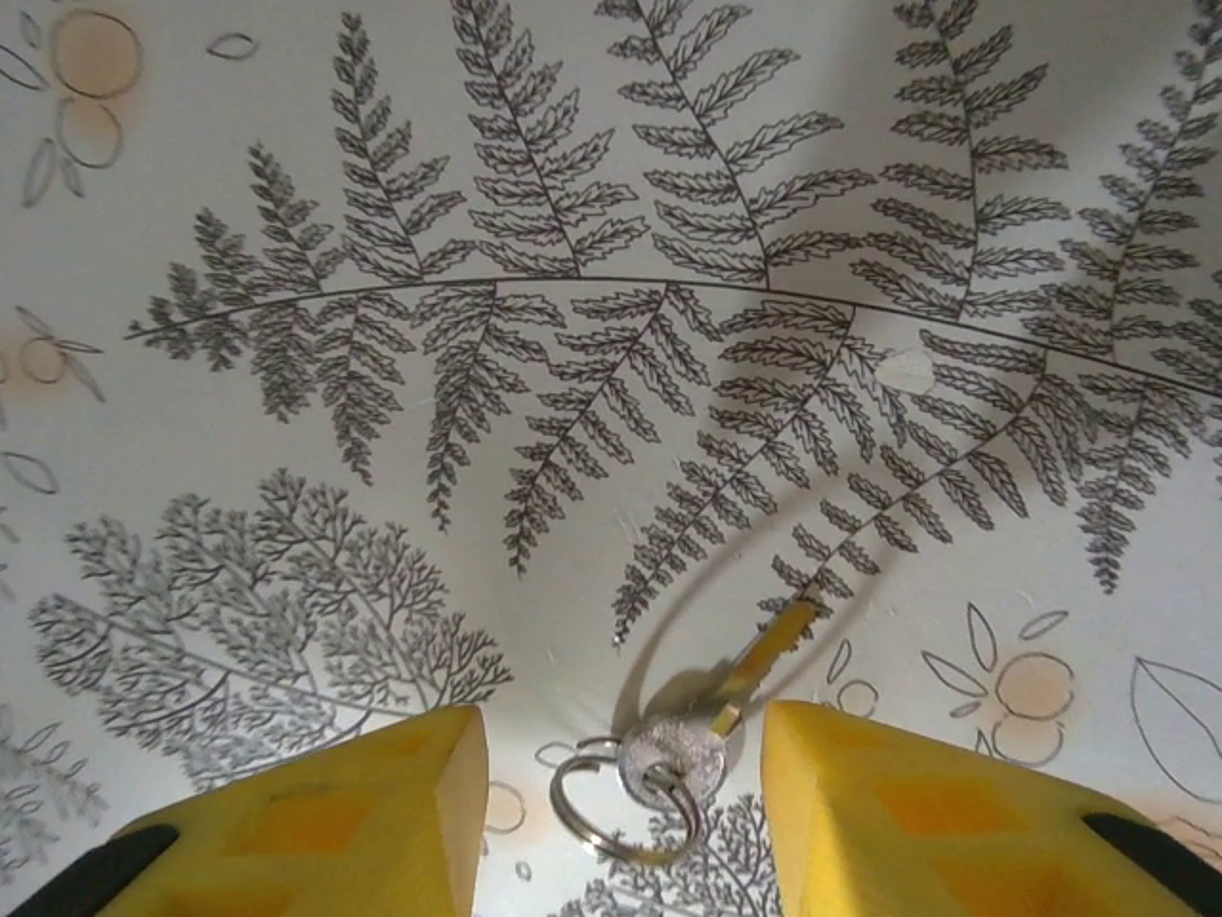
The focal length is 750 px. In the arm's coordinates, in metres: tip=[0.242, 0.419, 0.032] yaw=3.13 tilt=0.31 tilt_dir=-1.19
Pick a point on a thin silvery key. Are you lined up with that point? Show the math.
Thin silvery key: pixel (669, 759)
Spot straight below the gripper: (637, 683)
Gap right in the picture ≈ 0.004 m
Gap up in the picture ≈ -0.012 m
Picture right, in the arm's axes = (cos(yaw), sin(yaw)) = (cos(3.13), sin(3.13)) = (-1.000, 0.012)
Picture up, in the arm's axes = (-sin(yaw), cos(yaw)) = (-0.012, -1.000)
Move = gap right * picture right + gap up * picture up = 0.004 * (-1.000, 0.012) + (-0.012) * (-0.012, -1.000) = (-0.004, 0.012) m
Target = tip + move = (0.242, 0.419) + (-0.004, 0.012) = (0.238, 0.431) m
Distance to move = sqrt((-0.004)^2 + 0.012^2) = 0.013 m
Lined up (within 0.02 m)? 0.013 < 0.02, so yes
